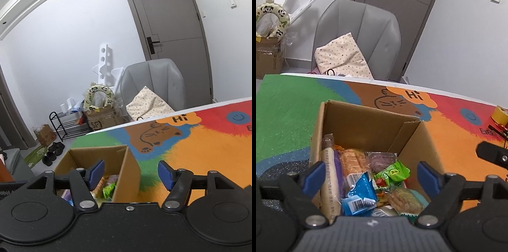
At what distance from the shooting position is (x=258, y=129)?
0.973 feet

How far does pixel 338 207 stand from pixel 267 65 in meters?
1.672

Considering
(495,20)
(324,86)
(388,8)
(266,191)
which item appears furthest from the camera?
(388,8)

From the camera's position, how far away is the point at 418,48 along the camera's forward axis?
200.7 cm

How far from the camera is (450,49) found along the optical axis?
5.032ft

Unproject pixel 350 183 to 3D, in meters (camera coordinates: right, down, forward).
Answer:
(-0.041, 0.076, 0.241)

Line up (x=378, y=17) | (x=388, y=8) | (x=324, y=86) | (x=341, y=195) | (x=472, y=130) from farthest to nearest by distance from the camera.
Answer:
1. (x=388, y=8)
2. (x=378, y=17)
3. (x=472, y=130)
4. (x=324, y=86)
5. (x=341, y=195)

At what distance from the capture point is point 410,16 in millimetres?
1799

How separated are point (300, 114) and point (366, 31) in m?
0.819

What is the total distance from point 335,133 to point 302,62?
176.4cm

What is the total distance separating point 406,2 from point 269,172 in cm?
200.1

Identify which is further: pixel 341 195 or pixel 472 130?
pixel 472 130

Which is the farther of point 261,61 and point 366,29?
point 261,61

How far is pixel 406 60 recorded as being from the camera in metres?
2.173

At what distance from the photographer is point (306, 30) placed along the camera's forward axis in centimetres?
160.6

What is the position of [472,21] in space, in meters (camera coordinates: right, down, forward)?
(0.746, -0.834, 1.258)

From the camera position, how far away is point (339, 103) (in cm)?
25.8

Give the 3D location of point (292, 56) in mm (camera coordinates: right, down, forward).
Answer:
(-907, -712, 1728)

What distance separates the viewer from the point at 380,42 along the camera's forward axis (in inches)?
39.89

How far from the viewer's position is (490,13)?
3.561 ft

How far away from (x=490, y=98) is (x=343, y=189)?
124.4 centimetres

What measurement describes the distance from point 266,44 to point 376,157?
1.549 meters
